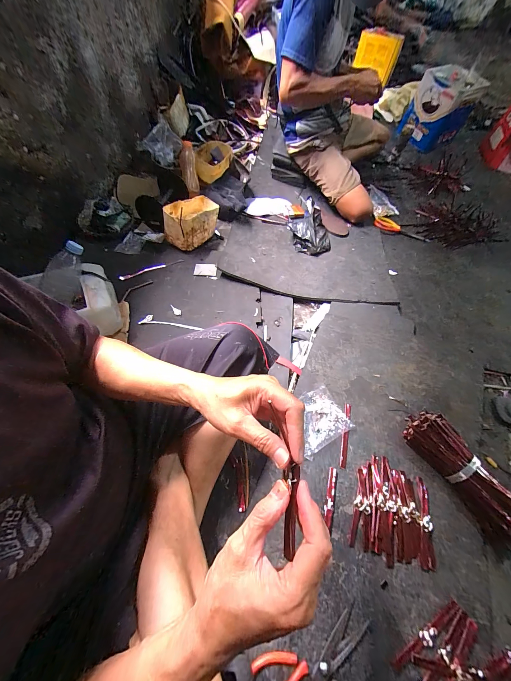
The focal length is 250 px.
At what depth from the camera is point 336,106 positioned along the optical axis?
95.5 cm

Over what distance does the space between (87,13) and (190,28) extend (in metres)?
0.734

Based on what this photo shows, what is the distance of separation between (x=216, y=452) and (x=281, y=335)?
1.241ft

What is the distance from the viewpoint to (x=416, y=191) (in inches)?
49.68

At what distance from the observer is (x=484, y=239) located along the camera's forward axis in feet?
3.325

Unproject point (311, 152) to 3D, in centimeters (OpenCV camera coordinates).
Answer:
(23.0, -77.6, 104.8)

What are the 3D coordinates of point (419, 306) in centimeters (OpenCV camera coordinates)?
(52.0, -10.6, 80.6)

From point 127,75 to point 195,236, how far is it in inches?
26.76

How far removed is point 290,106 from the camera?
944mm

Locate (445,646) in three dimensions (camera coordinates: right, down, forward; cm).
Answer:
(29.6, 47.6, 39.5)

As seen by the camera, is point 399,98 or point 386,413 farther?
point 399,98

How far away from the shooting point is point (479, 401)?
2.069 feet

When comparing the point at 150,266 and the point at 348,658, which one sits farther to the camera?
the point at 150,266

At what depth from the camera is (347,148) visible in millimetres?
1213

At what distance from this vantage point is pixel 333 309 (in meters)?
0.788

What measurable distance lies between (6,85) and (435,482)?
1.313 meters

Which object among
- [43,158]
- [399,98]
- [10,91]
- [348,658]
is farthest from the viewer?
[399,98]

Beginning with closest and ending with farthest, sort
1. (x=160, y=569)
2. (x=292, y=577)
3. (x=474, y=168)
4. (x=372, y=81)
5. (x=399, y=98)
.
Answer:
1. (x=292, y=577)
2. (x=160, y=569)
3. (x=372, y=81)
4. (x=474, y=168)
5. (x=399, y=98)

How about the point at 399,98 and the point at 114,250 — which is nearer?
the point at 114,250

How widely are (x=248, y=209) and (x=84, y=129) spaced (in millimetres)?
597

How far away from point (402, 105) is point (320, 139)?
89.7cm

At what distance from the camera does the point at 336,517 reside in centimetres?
49.0

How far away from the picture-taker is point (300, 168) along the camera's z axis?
1.108m
